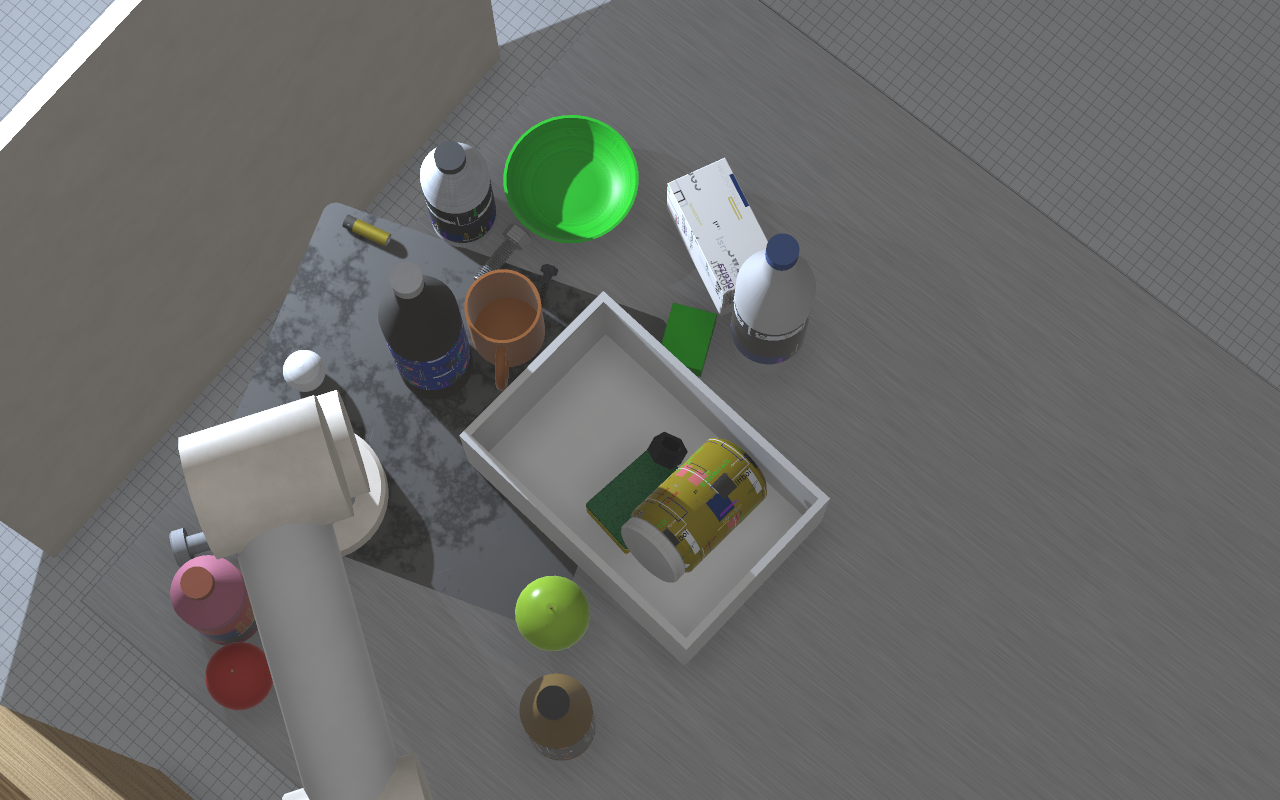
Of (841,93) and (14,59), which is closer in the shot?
(841,93)

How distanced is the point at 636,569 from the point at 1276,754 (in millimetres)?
654

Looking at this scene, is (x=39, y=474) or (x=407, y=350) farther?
(x=39, y=474)

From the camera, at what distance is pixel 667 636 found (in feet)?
7.193

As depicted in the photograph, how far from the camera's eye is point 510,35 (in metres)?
3.361

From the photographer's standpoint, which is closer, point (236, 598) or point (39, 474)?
point (236, 598)

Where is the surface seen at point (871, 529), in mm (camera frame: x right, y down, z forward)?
(232, 130, 2310)

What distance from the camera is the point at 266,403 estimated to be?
2.344m

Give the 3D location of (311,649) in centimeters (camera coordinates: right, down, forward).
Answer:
(-25.6, 19.5, 179.4)

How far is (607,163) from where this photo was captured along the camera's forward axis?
2.396 metres

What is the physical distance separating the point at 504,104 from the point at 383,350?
3.448 ft

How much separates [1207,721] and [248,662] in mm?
939

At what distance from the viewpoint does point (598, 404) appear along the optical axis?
233.9cm

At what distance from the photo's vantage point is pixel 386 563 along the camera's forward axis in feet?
7.558

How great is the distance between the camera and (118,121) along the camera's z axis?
243.2cm

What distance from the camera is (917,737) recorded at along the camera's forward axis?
2260 millimetres

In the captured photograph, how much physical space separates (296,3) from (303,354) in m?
0.506
